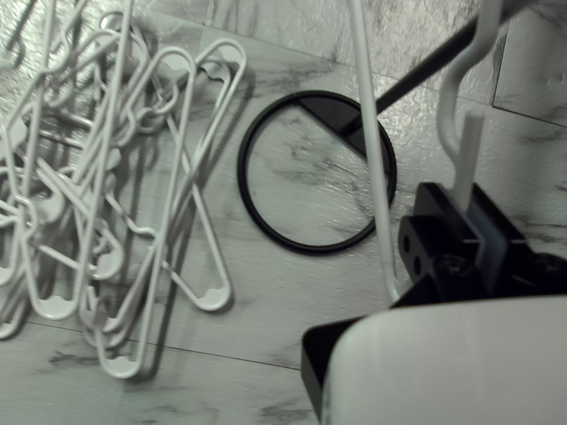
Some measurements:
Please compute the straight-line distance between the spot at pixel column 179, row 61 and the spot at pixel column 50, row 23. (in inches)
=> 4.7 inches
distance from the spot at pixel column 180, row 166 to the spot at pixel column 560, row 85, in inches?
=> 16.3 inches
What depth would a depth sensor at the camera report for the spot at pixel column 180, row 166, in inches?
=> 15.5 inches
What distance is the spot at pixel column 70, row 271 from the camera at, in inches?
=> 14.9 inches
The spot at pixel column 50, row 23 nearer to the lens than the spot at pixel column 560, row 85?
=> yes
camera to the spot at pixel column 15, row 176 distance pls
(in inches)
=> 14.3 inches
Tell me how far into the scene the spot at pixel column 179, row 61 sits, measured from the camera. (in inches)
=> 15.5 inches
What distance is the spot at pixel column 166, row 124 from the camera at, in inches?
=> 15.5 inches
